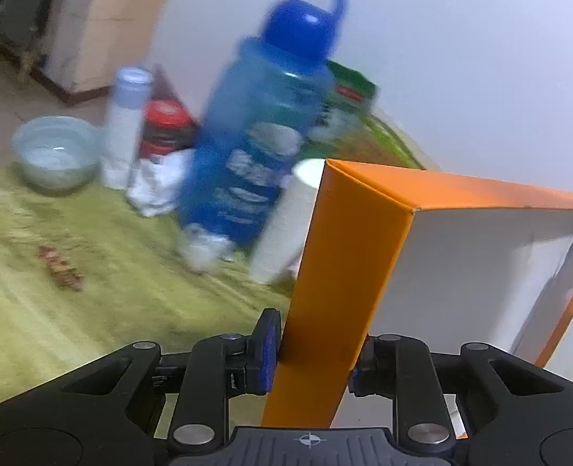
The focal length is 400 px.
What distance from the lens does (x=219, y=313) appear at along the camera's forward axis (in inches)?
17.01

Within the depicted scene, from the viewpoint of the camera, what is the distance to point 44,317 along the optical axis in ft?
1.084

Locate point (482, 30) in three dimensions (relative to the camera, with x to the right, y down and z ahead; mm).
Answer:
(241, -252, 404)

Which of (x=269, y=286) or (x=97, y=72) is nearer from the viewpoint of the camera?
(x=269, y=286)

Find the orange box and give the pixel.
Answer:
(353, 260)

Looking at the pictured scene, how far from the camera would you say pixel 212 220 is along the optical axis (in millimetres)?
461

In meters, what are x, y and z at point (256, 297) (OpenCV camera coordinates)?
(-0.037, 0.078, 0.471)

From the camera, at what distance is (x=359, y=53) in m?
0.482

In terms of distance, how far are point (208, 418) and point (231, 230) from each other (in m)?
0.402

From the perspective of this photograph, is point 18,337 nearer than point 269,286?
Yes

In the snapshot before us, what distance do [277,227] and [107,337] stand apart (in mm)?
218

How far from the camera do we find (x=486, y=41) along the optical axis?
40.7 cm

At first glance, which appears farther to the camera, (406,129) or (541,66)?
(406,129)

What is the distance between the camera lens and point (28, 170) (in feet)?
1.301

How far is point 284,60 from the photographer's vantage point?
1.189 feet

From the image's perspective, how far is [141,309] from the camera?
1.282ft

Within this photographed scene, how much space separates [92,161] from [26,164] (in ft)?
0.299

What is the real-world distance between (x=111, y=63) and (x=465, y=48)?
2.025 metres
